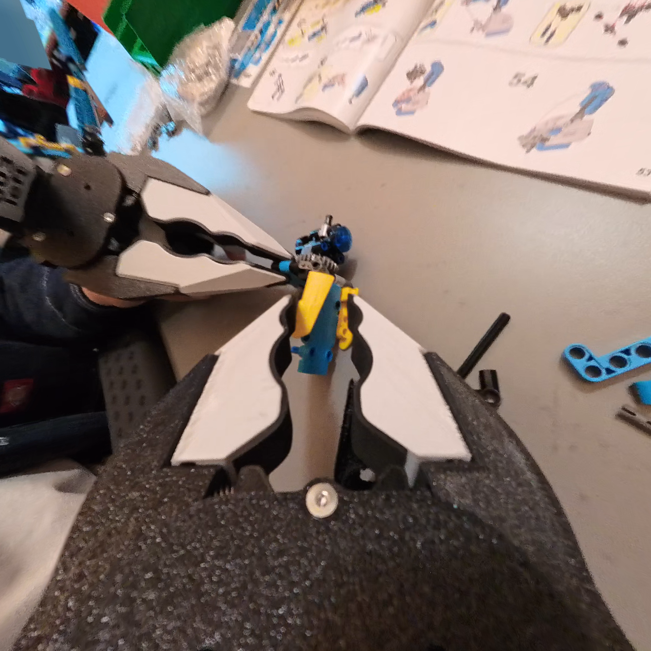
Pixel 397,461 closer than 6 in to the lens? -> Yes
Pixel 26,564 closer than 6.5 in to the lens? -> No
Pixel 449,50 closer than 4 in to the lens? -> No
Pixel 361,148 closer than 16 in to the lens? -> Yes
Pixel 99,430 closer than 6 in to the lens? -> No
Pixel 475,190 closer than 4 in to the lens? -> No
